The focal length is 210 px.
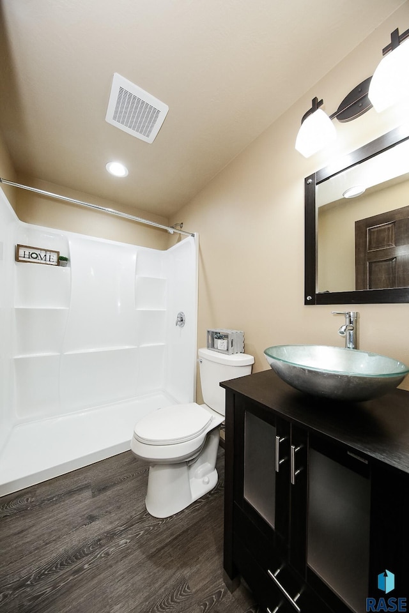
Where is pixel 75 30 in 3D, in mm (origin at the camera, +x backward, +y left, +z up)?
(-926, 566, 1207)

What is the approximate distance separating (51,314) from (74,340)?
33 centimetres

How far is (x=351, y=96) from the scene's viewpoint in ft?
3.08

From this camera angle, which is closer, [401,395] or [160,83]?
[401,395]

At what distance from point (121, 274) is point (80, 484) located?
182 cm

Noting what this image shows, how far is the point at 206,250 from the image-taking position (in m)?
1.93

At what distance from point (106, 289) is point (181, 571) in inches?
84.8

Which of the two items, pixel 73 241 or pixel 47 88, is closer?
pixel 47 88

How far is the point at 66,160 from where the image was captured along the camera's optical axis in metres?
1.73

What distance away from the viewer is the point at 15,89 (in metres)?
1.16

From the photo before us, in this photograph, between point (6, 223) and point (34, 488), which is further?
point (6, 223)

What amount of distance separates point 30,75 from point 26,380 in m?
2.15

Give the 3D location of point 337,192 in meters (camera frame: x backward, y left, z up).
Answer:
(-1.00, -0.63, 0.54)

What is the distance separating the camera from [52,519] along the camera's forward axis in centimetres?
115

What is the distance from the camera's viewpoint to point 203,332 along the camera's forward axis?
1976 millimetres

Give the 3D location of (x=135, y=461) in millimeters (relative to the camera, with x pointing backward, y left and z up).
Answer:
(-1588, 520, -1163)

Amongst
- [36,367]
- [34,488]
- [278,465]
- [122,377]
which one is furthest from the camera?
[122,377]

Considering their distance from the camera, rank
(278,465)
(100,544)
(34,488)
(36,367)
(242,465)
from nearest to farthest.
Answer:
1. (278,465)
2. (242,465)
3. (100,544)
4. (34,488)
5. (36,367)

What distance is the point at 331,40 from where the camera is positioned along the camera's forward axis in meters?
0.93

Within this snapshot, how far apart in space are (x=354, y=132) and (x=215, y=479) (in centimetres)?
204

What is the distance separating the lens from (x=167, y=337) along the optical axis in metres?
2.67

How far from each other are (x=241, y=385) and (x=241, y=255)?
99 centimetres

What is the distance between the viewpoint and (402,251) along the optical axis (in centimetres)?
81
